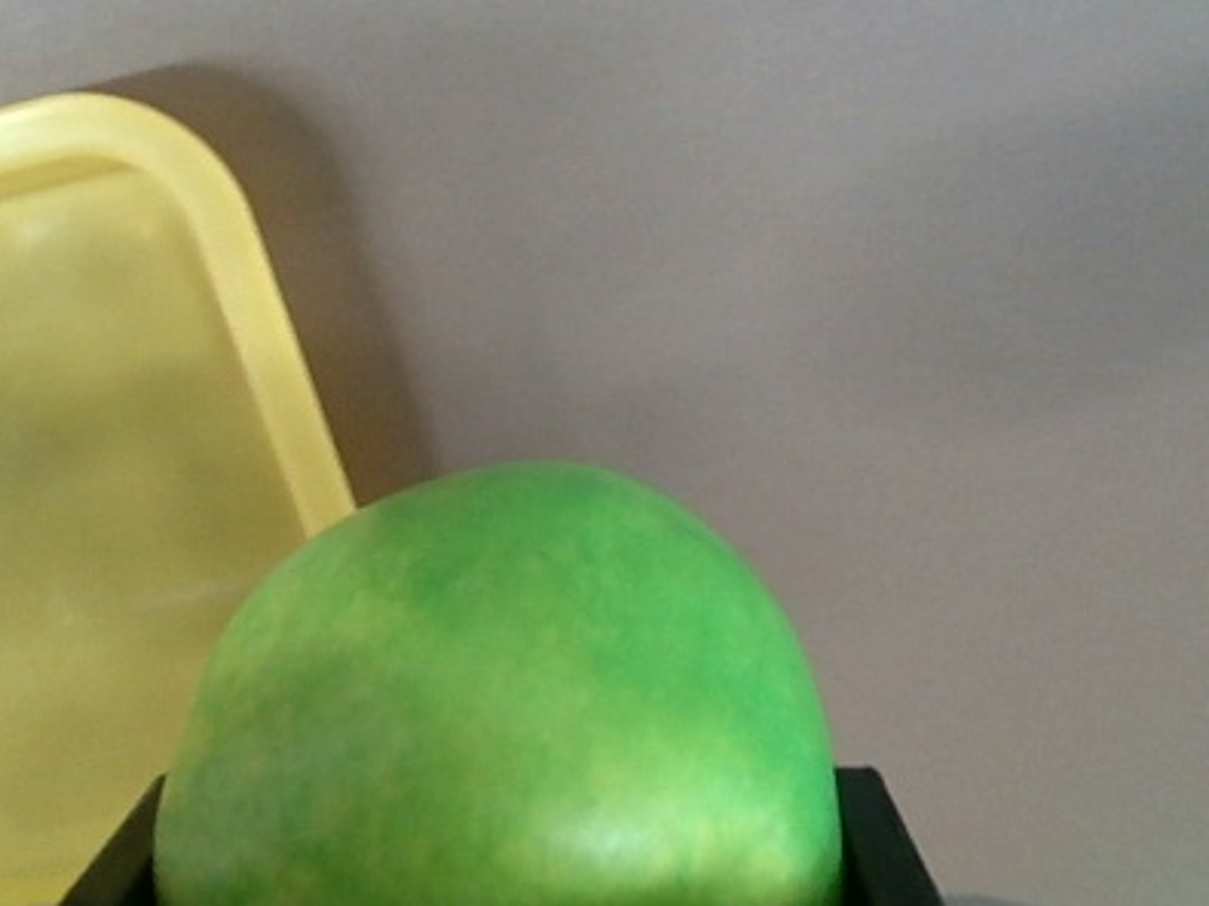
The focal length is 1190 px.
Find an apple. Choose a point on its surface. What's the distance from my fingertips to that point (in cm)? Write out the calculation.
Where the fingertips would meet: pixel (520, 806), depth ≈ 16.4 cm
Apple: pixel (500, 843), depth ≈ 11.0 cm
Ahead = object depth - fingertip depth = 11.0 - 16.4 = -5.4 cm
Right of the fingertips ≈ 0.2 cm
Down from the fingertips ≈ -1.6 cm
Straight-line distance = √(ahead² + right² + down²) = √((-5.4)² + 0.2² + (-1.6)²) = 5.6 cm
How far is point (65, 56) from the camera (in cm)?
29.0
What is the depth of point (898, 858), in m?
0.126
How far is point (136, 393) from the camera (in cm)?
32.0
